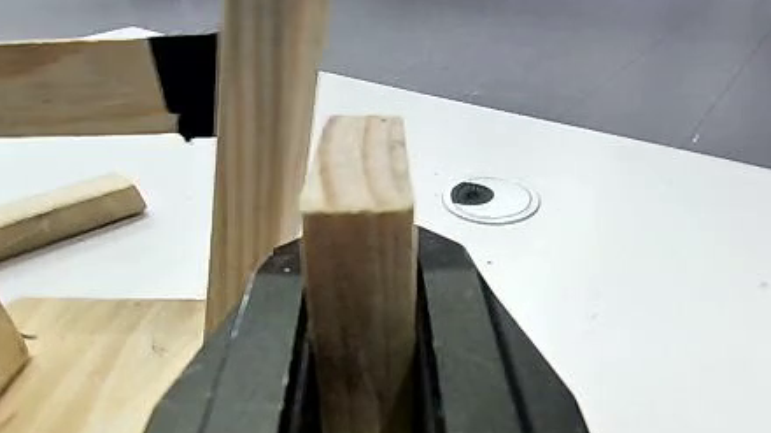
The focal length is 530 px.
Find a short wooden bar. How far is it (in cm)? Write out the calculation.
Location: (358, 277)
Edges: (316, 362), (412, 362)
Size in pixels = 412 - 316 = 96 px
True size ≈ 1.2 cm
Depth = focal length · true size / size in pixels = 530 · 1.2 / 96 = 6.6 cm
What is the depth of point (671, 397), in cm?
19.5
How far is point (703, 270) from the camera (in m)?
0.25
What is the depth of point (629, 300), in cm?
23.7
